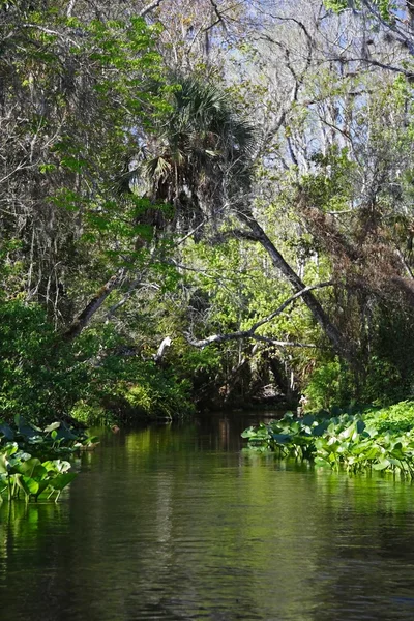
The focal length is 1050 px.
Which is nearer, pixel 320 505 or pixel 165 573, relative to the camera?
pixel 165 573

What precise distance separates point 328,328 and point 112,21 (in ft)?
36.2

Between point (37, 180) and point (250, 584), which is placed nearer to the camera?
point (250, 584)

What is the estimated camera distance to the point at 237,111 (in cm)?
2450

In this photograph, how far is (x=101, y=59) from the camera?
16984 millimetres

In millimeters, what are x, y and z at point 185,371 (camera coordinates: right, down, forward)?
(-680, 1939, 33562)

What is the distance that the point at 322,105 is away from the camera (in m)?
34.1

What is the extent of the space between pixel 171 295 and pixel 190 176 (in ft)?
21.0

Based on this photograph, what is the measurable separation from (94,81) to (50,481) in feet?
26.0

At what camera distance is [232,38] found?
25594 millimetres

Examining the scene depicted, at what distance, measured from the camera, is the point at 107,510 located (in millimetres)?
11133

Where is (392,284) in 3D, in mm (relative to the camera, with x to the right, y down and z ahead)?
(4394, -624, 24781)

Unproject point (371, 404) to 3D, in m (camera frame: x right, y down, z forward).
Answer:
(3.79, 2.16, 24.22)

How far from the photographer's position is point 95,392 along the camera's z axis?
69.1 feet

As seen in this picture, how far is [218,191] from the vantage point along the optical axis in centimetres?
2389

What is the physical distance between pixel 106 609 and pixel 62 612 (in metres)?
0.30

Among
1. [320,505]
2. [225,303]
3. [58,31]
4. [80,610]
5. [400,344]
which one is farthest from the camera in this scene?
[225,303]

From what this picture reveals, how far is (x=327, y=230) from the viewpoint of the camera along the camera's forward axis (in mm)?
25703

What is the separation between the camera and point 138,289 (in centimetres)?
2639

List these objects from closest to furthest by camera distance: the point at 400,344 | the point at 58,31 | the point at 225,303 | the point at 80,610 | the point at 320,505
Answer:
the point at 80,610, the point at 320,505, the point at 58,31, the point at 400,344, the point at 225,303

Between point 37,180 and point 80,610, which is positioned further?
point 37,180

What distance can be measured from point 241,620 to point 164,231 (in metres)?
17.7

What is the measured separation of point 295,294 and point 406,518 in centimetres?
1611
